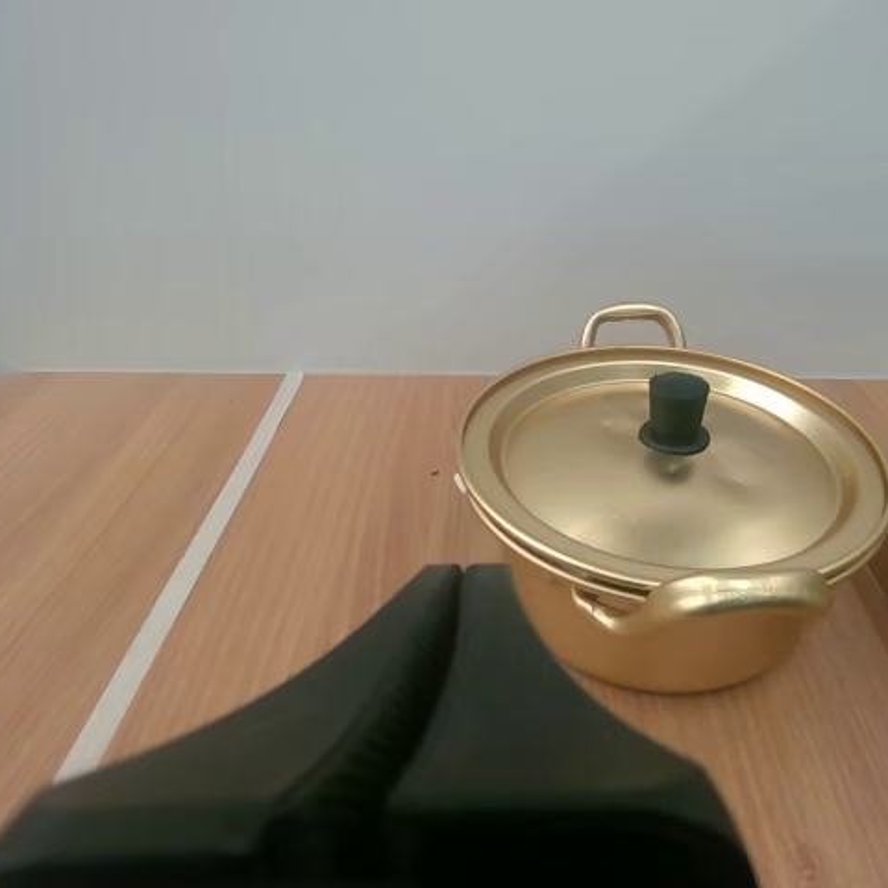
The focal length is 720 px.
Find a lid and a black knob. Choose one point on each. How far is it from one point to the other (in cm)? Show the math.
Lid: pixel (644, 467), depth ≈ 27.5 cm
Black knob: pixel (678, 396), depth ≈ 27.1 cm
Offset across the image ≈ 2.9 cm
Depth offset = 27.5 - 27.1 = 0.4 cm
Total distance = sqrt(offset across the image^2 + depth offset^2) = sqrt(2.9^2 + 0.4^2) = 2.9 cm
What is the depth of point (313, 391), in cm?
47.3
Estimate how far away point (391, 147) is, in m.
0.42
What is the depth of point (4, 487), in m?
0.37
